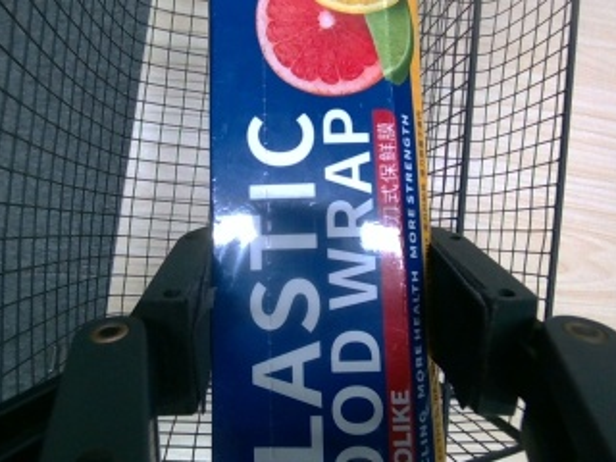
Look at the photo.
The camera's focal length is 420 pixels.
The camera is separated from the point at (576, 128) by 14 inches.
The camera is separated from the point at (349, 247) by 4 inches.
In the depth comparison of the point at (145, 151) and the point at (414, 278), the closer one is the point at (414, 278).
